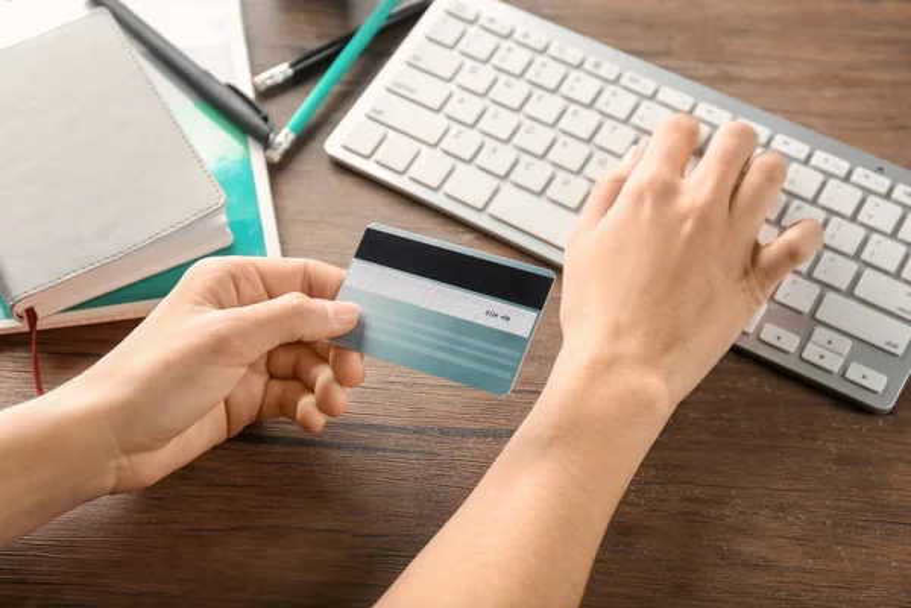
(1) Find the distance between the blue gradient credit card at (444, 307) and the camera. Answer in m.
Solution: approximately 0.55m
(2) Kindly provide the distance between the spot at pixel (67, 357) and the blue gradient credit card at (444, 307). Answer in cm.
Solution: approximately 18cm
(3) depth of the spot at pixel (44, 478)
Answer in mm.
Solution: approximately 526mm
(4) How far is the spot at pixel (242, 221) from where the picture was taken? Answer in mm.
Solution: approximately 628mm
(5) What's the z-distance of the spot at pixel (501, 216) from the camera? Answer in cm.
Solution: approximately 62cm
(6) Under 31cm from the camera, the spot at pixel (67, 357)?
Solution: no
